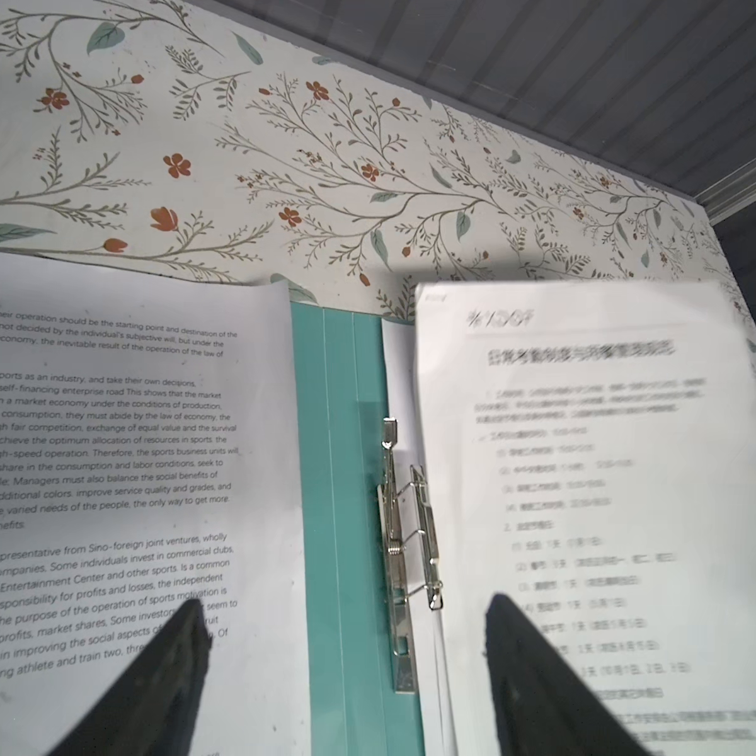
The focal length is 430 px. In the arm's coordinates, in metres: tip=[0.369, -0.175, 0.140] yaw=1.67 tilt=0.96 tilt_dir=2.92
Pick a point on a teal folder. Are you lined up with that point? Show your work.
Teal folder: pixel (363, 717)
Going straight down, the gripper lands at: (232, 605)
Error right in the image ≈ 0.069 m
Error up in the image ≈ -0.048 m
Image right, in the arm's axes = (cos(yaw), sin(yaw)) = (cos(1.67), sin(1.67)) = (-0.099, 0.995)
Image up, in the arm's axes = (-sin(yaw), cos(yaw)) = (-0.995, -0.099)
Move = error right × image right + error up × image up = 0.069 × (-0.099, 0.995) + (-0.048) × (-0.995, -0.099) = (0.041, 0.073) m
Goal = tip + move = (0.369, -0.175) + (0.041, 0.073) = (0.410, -0.102) m
Length of the move = √(0.041² + 0.073²) = 0.084 m
Lined up (within 0.02 m)? 0.084 ≥ 0.02, so no
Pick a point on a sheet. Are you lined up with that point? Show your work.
Sheet: pixel (14, 470)
Going straight down, the gripper lands at: (232, 605)
Error right in the image ≈ -0.097 m
Error up in the image ≈ 0.050 m
Image right, in the arm's axes = (cos(yaw), sin(yaw)) = (cos(1.67), sin(1.67)) = (-0.099, 0.995)
Image up, in the arm's axes = (-sin(yaw), cos(yaw)) = (-0.995, -0.099)
Move = error right × image right + error up × image up = -0.097 × (-0.099, 0.995) + 0.050 × (-0.995, -0.099) = (-0.040, -0.101) m
Goal = tip + move = (0.369, -0.175) + (-0.040, -0.101) = (0.329, -0.276) m
Length of the move = √((-0.040)² + (-0.101)²) = 0.109 m
Lined up (within 0.02 m)? 0.109 ≥ 0.02, so no
